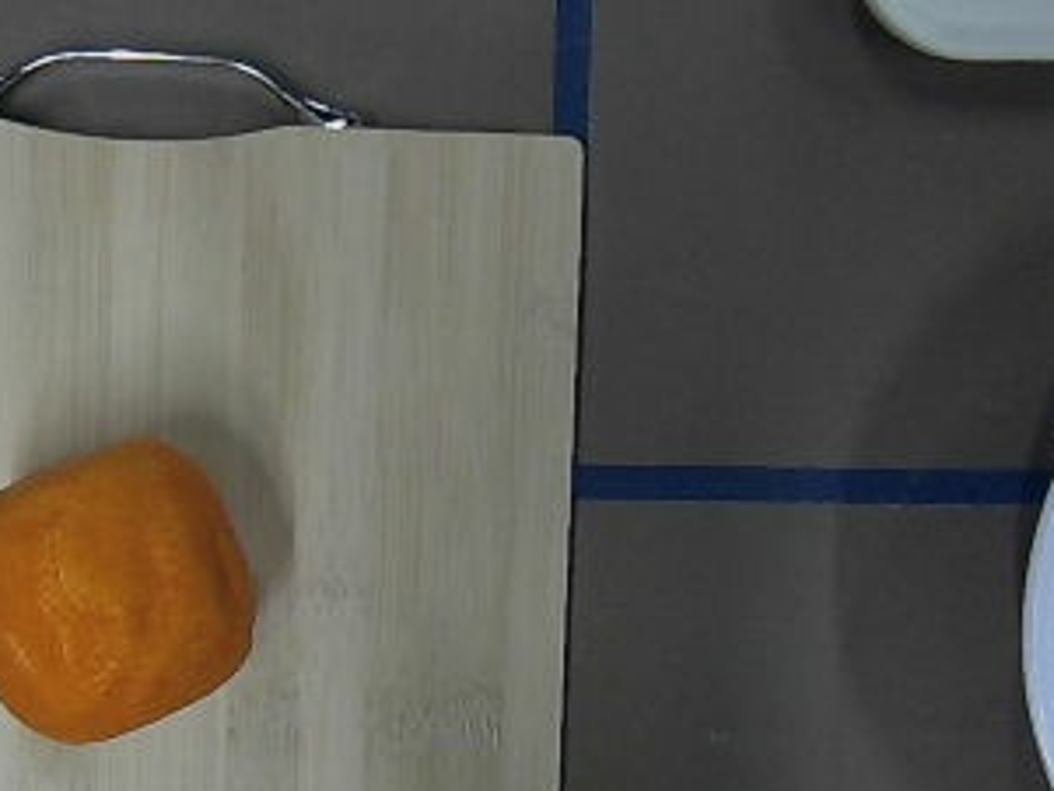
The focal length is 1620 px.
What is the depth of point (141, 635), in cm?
38.4
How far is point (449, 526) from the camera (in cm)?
45.5
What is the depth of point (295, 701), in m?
0.458
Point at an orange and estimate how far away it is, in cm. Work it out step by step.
Position in the image: (106, 600)
Endpoints: (52, 466), (154, 719)
Size in the image = √((154 − 52)² + (719 − 466)²) = 273 px
True size ≈ 6.7 cm
Depth = focal length × true size / size in the image = 1620 × 6.7 / 273 = 39.8 cm
